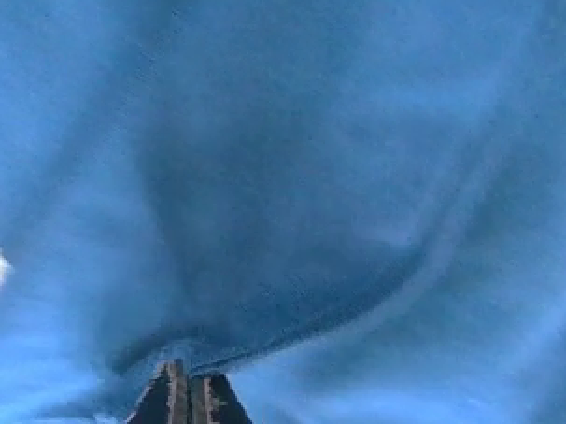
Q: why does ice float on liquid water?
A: Ice is less dense than liquid water because its molecules lock into a more open structure when it freezes.
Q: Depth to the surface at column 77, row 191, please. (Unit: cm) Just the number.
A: 14.2
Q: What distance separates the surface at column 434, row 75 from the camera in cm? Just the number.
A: 12.5
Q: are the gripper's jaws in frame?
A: Yes, they're visible at the bottom edge.
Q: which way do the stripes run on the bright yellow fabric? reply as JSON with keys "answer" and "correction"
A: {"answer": null, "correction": "The fabric is blue, not bright yellow, and shows no clear stripes."}
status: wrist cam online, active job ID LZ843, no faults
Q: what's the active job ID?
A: LZ843
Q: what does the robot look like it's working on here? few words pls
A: Grasping or handling fabric
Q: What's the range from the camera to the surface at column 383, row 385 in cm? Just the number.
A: 15.7
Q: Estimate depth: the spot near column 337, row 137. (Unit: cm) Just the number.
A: 13.2
